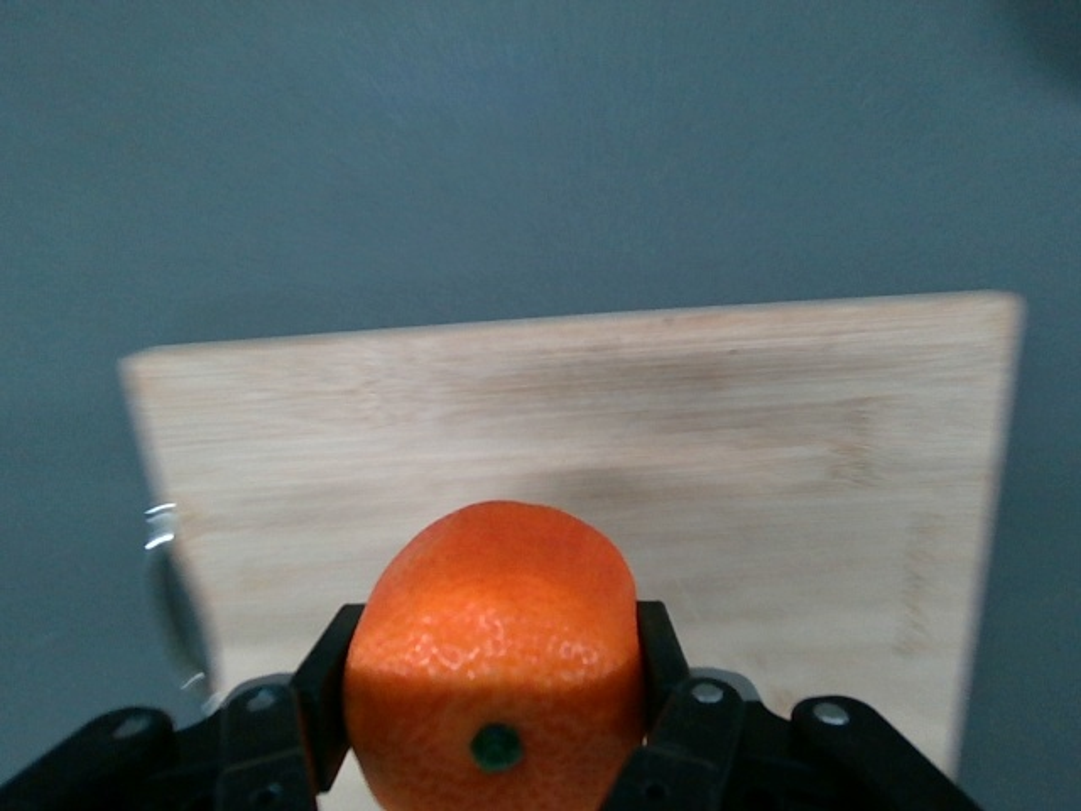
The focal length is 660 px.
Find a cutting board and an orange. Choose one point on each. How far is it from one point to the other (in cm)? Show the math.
Cutting board: pixel (786, 463), depth ~ 25.2 cm
Orange: pixel (494, 688), depth ~ 11.7 cm
Offset across the image ~ 10.6 cm
Depth offset = 25.2 - 11.7 = 13.5 cm
Straight-line distance = sqrt(offset across the image**2 + depth offset**2) = sqrt(10.6**2 + 13.5**2) = 17.2 cm
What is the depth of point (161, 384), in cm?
24.6
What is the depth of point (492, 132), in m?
0.232
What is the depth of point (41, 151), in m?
0.233
